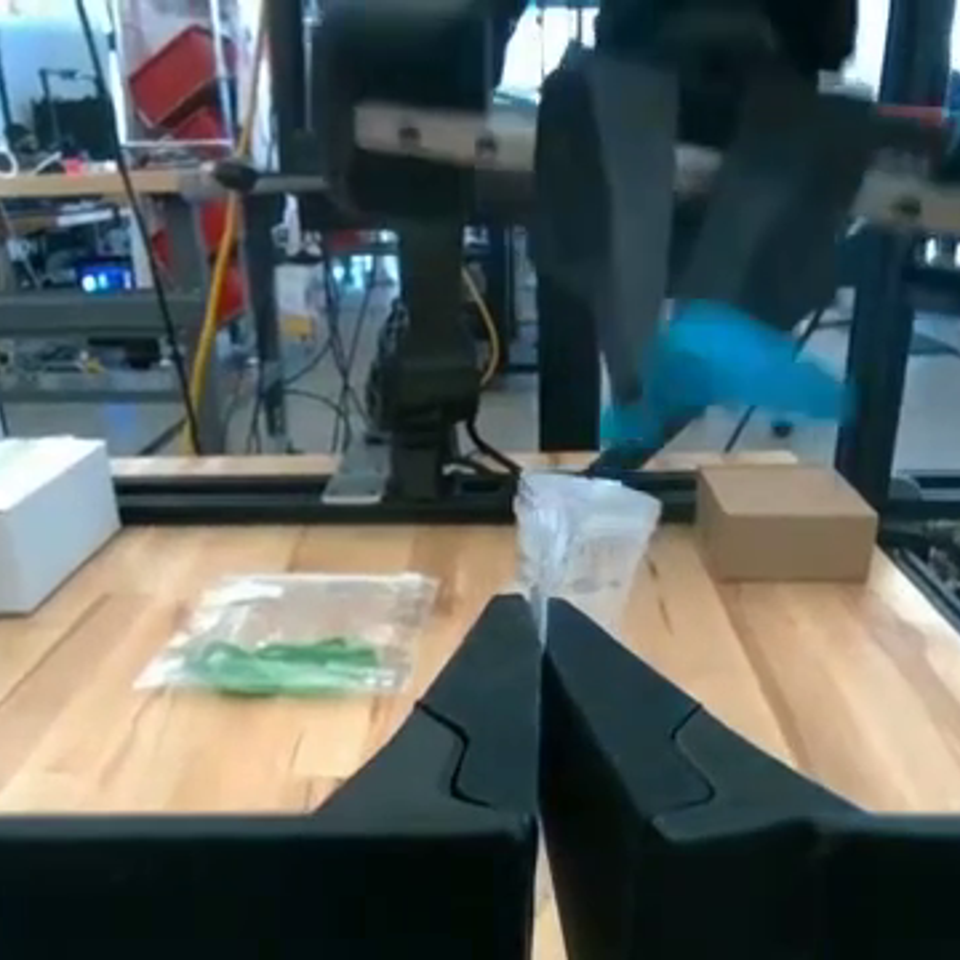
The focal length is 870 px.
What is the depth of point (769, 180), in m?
0.19
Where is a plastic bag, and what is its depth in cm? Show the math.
Pixel: (294, 636)
Edges: (177, 634), (417, 634)
Apparent size = 417 − 177 = 240 px
Physical size ≈ 16.0 cm
Distance from the camera = focal length × physical size / apparent size = 870 × 16.0 / 240 = 58.0 cm
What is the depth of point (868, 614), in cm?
57.2
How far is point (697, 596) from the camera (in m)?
0.60
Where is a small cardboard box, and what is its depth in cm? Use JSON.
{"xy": [785, 521], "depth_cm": 60.5}
